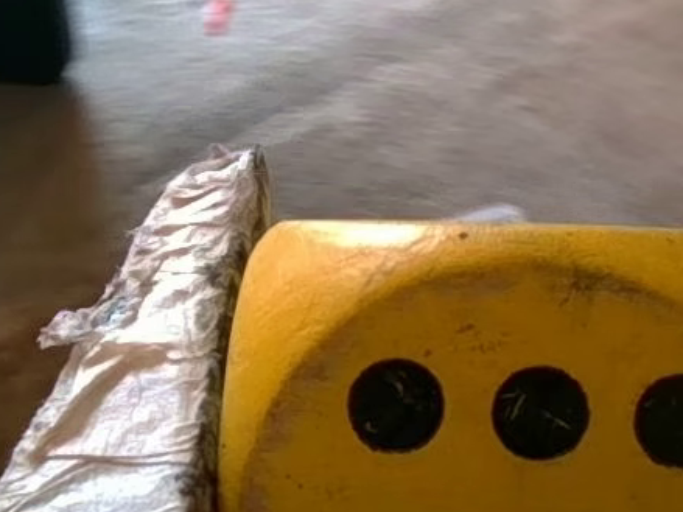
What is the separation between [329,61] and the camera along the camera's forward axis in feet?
3.699

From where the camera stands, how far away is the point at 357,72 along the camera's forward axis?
3.650 feet

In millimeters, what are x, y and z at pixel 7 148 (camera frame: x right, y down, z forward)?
(-352, -113, 1076)

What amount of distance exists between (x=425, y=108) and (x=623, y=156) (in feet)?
0.705

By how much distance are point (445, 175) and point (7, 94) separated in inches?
19.78

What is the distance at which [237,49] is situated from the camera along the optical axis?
3.775 feet

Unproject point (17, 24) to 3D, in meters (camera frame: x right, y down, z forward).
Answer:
(-0.337, -0.242, 1.061)

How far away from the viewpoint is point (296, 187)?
0.996m

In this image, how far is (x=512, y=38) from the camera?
1.131 metres

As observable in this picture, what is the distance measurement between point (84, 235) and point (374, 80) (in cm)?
35.3

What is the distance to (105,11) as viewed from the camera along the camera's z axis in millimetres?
1215

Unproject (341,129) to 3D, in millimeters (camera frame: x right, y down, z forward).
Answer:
(0, -132, 1055)

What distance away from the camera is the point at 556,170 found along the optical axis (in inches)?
39.28

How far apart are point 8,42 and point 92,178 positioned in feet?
0.617

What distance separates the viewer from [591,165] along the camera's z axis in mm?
997

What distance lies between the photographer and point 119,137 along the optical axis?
1.073m
